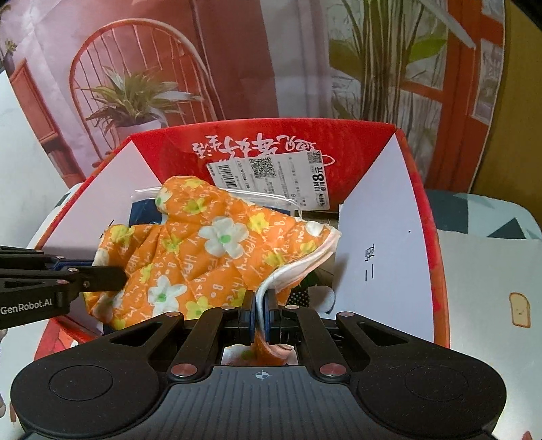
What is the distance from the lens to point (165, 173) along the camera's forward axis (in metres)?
0.311

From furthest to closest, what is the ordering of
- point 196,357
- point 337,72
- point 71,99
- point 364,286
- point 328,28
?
1. point 71,99
2. point 337,72
3. point 328,28
4. point 364,286
5. point 196,357

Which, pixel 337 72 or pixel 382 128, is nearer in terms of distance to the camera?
pixel 382 128

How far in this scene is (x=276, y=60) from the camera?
0.337 meters

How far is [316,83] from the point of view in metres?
0.354

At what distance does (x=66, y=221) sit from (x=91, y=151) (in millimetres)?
555

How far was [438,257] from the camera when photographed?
0.352ft

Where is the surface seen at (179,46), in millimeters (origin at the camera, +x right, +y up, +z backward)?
(-144, 338, -338)

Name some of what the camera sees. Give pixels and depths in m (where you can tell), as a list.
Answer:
- open red strawberry box (400, 135): 0.186 m
- price label (271, 179): 0.276 m
- orange flowered oven mitt (203, 250)

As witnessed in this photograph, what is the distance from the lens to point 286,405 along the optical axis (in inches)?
1.75

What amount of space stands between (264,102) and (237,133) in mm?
213

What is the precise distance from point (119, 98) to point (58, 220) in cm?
40.7

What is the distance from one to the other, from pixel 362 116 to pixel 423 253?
34.5cm

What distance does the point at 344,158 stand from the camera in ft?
0.764

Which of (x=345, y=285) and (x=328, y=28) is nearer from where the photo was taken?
(x=345, y=285)

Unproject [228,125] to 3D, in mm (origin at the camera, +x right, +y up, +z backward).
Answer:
(-33, 113, -239)

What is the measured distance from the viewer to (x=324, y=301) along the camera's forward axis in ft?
0.704

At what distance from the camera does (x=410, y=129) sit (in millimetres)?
353
